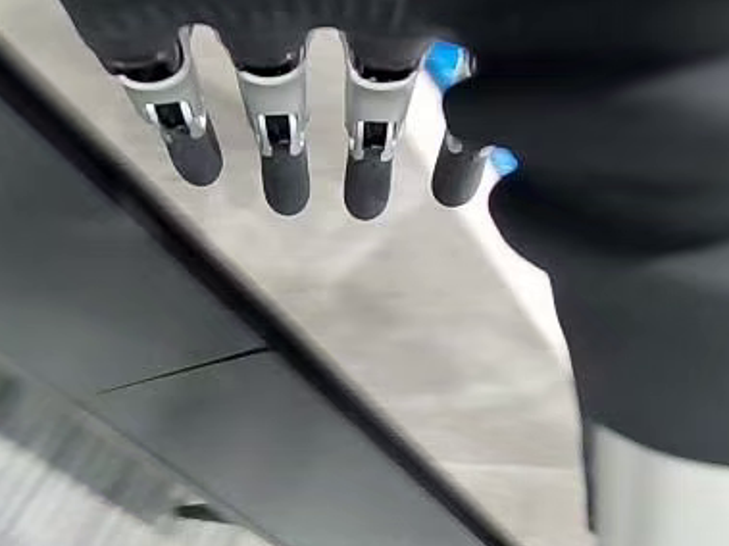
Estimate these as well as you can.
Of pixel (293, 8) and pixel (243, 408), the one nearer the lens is pixel (293, 8).
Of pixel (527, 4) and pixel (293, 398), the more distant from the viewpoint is pixel (293, 398).
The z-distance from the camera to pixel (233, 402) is 0.60 m.
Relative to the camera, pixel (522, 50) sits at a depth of 0.07 m.
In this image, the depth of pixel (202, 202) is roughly 0.40 m.
